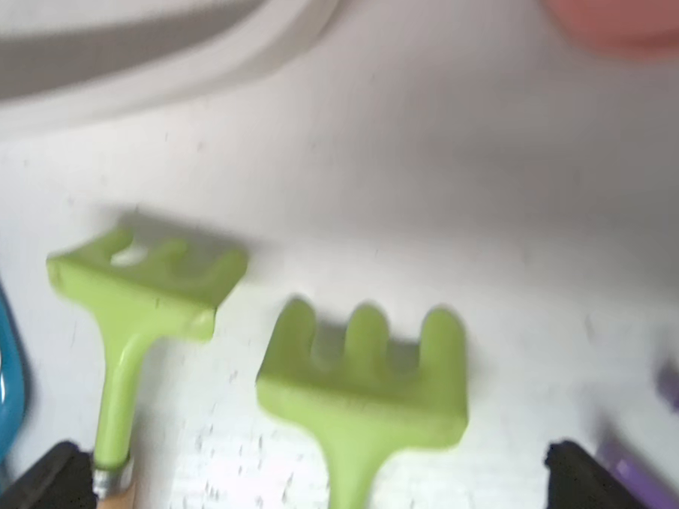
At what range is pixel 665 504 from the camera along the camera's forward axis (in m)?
0.191

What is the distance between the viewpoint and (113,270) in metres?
0.197

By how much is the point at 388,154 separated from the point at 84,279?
128mm

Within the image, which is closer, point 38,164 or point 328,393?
point 328,393

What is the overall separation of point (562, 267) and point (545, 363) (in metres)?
0.033

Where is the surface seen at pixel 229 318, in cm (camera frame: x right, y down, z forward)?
(-4.8, 2.5, 22.1)

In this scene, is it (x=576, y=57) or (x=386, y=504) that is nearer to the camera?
(x=576, y=57)

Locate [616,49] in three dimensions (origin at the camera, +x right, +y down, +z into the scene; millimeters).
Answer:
(98, -68, 177)

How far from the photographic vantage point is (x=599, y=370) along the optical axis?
19.3 centimetres

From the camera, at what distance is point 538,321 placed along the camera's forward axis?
196mm

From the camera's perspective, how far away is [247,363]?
220 millimetres

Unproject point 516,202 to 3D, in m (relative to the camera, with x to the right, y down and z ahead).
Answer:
(0.066, -0.019, 0.194)

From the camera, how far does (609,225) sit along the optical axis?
0.189 m

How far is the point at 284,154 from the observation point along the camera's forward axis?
0.693 ft

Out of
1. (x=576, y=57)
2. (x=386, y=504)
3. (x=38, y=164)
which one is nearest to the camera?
(x=576, y=57)

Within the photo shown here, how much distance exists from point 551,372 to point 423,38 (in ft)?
0.418

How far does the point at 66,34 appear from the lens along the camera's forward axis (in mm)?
226

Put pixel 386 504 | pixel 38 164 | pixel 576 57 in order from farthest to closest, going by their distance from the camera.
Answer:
pixel 38 164 → pixel 386 504 → pixel 576 57

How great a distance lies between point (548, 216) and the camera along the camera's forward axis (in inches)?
7.58

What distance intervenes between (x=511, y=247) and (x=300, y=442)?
0.111m

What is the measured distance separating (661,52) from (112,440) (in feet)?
0.795

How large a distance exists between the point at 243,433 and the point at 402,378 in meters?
0.075

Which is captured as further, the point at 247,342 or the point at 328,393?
the point at 247,342
